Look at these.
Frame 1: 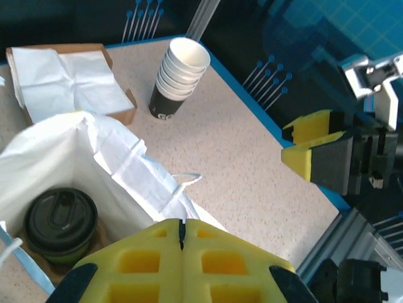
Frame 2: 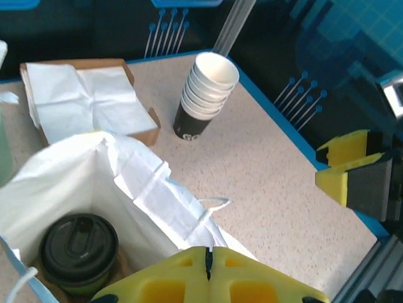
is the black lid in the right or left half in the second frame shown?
Left.

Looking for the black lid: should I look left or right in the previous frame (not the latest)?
Left.

